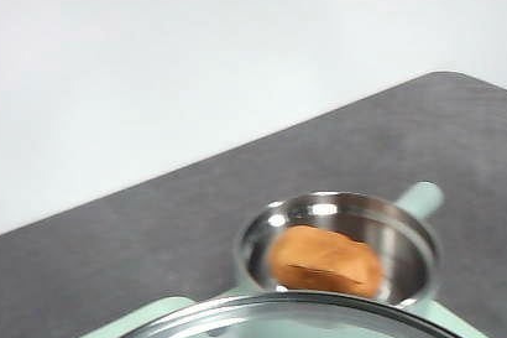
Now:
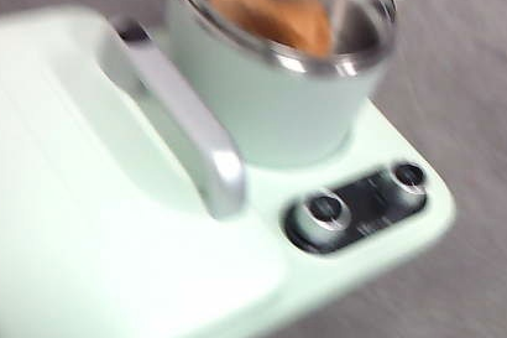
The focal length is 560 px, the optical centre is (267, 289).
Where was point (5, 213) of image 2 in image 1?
out of view
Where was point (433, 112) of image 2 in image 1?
[501, 282]
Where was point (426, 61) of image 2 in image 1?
[483, 233]
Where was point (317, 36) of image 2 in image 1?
[369, 275]
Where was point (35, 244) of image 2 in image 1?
out of view
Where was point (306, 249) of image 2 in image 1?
out of view
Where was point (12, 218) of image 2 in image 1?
out of view
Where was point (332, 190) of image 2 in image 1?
out of view
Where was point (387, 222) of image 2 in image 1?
out of view
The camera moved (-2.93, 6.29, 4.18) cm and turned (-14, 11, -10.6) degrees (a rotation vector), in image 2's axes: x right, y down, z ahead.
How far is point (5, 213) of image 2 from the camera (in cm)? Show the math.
Match in image 1: out of view, so can't triangulate
Depth ≈ 30.0 cm
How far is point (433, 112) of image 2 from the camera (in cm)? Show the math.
Match in image 1: (501, 282)
Lens distortion: small
Corrected for the turn = (501, 282) rotated by (14, -11, 10.6) degrees = (397, 180)
Disparity in y = 180 - 112 = 68 px
Pixels from centre = 180 - 289 = -109 px
Depth = (focal length × move down - pixels from centre × move ahead) / disparity = (560 × 6.29 - (-109) × 4.18) / 68 = (3522.4 - (-455.62)) / 68 = 3978.02 / 68 = 58.5 cm
